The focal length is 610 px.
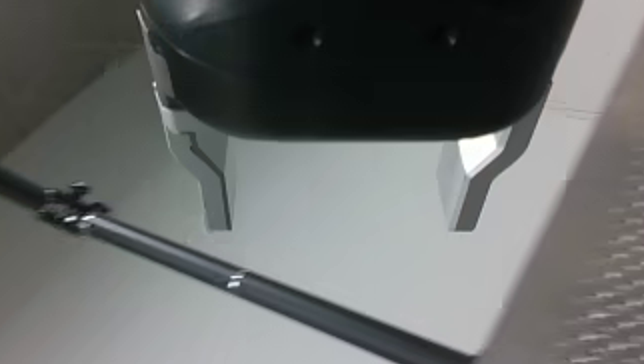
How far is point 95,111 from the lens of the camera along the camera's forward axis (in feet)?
7.720

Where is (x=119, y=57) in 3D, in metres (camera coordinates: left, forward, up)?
(0.873, 2.582, 0.538)

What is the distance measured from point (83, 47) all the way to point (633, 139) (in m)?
2.315

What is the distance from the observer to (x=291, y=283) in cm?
148.6

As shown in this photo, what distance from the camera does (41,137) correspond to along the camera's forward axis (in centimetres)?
233.9

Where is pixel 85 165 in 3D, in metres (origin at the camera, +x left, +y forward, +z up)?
(0.834, 2.106, 0.060)

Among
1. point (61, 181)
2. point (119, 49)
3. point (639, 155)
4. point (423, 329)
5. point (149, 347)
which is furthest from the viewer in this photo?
point (119, 49)

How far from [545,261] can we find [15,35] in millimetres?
2257

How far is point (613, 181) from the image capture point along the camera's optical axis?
554mm

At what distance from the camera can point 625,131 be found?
1.948ft

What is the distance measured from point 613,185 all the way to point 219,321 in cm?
109.9

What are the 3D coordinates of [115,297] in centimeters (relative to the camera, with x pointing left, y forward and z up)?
(56.2, 162.7, -31.2)

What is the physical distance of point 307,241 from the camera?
1.569 meters

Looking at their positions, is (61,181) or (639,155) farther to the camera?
(61,181)

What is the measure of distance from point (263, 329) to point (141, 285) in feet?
1.376

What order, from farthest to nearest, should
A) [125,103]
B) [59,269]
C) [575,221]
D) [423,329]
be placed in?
1. [125,103]
2. [59,269]
3. [423,329]
4. [575,221]

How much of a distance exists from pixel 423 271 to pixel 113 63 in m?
1.763

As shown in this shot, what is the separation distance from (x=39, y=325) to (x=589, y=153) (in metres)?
1.529

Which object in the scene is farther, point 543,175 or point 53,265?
point 53,265

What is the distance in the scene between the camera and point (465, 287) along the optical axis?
1357 millimetres

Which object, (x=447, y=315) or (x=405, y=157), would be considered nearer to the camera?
(x=447, y=315)

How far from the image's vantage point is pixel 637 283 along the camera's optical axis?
18.76 inches

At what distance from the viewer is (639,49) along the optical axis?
673mm
